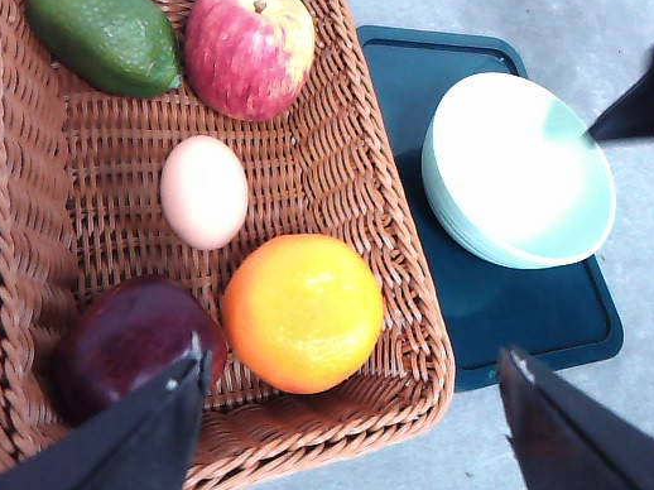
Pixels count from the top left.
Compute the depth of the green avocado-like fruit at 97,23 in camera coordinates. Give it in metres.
About 0.284 m.
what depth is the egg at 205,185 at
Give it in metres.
It's roughly 0.285 m from the lens.
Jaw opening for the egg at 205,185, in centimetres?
Close to 4.2 cm.
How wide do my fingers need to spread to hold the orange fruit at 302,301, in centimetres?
About 7.4 cm across.
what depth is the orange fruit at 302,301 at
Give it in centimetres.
That's 25.8 cm.
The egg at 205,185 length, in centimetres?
Maybe 5.9 cm.
